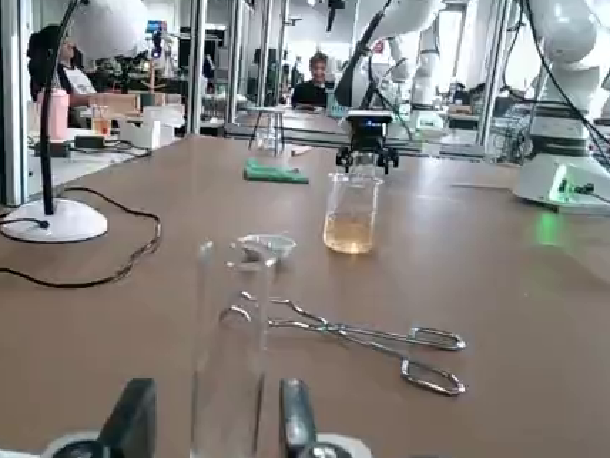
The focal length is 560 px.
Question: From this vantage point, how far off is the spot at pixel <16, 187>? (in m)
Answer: 0.809 metres

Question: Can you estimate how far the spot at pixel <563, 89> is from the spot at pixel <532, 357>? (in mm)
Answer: 878 millimetres

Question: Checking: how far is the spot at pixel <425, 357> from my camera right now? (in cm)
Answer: 48.7 centimetres

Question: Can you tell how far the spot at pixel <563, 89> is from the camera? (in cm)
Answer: 121.1 centimetres

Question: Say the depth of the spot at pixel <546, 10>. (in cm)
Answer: 115.5 centimetres

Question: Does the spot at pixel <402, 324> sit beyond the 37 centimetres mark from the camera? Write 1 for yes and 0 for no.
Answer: 1

